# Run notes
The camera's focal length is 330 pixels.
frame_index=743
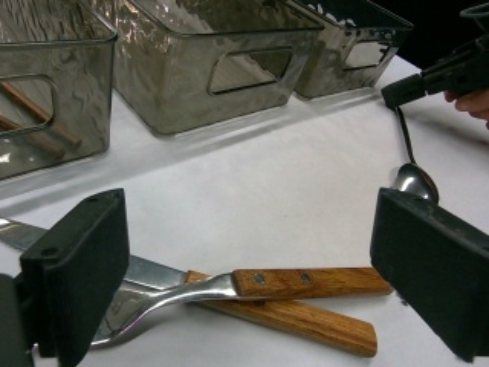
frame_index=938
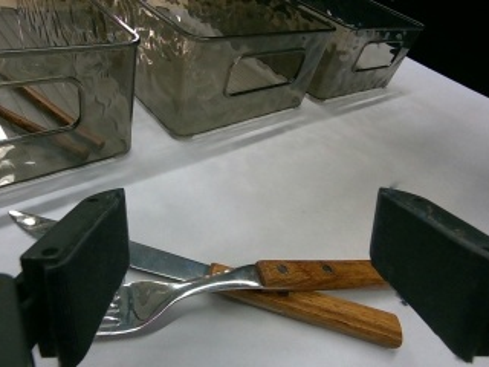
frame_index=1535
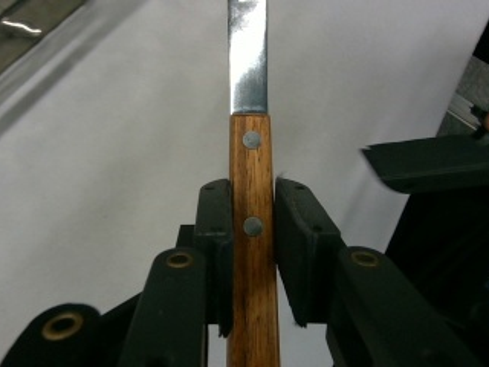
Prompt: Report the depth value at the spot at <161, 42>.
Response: 8.3in

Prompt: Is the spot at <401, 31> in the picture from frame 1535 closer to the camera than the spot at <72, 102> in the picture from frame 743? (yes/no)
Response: No

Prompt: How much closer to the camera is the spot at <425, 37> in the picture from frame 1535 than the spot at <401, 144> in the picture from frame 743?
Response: 2.6in

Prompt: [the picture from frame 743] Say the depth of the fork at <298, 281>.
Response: 6.4in

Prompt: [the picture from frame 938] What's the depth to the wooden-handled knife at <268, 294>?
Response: 6.2in

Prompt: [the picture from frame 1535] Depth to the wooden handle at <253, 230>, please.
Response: 3.4in

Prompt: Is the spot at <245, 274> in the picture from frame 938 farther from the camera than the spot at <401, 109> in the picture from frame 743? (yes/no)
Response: No

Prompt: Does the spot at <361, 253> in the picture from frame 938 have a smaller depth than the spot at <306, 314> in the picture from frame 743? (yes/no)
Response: No

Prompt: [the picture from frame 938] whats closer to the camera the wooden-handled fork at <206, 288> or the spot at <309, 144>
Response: The wooden-handled fork at <206, 288>

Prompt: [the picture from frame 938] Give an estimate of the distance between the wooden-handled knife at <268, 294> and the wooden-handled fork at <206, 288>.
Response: 1.2in

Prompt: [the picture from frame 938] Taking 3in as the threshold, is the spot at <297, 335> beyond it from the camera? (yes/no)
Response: Yes

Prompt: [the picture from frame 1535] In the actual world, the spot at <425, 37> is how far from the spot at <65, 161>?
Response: 11.1in

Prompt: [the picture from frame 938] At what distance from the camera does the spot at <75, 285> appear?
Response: 2.5in

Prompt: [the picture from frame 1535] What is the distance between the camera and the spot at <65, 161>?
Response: 6.8in

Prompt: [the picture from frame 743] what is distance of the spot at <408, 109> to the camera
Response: 16.2in

